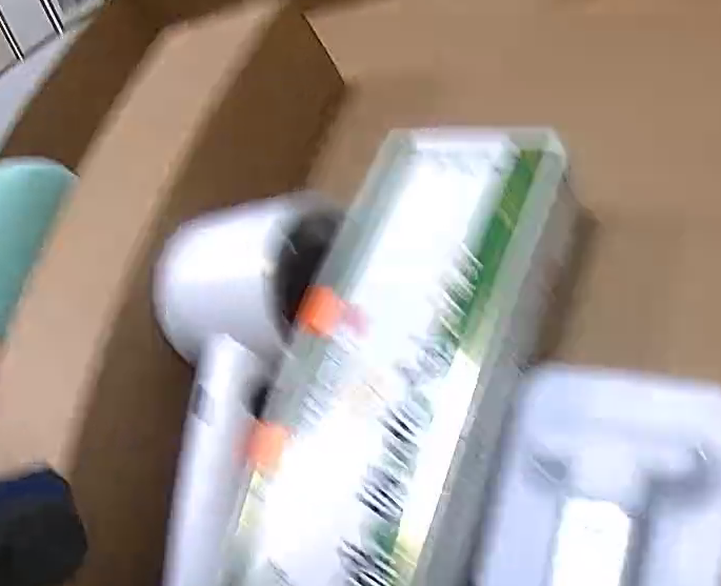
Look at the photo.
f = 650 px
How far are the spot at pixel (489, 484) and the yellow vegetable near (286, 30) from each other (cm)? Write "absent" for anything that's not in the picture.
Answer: absent
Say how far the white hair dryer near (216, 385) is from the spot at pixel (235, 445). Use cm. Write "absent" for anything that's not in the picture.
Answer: The distance separating the white hair dryer near (216, 385) and the spot at pixel (235, 445) is roughly 2.1 cm.
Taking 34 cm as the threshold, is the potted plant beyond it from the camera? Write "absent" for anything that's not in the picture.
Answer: absent
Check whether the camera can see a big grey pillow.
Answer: Nope
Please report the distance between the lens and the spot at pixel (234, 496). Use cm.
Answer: From the lens, the spot at pixel (234, 496) is about 18.8 cm away.
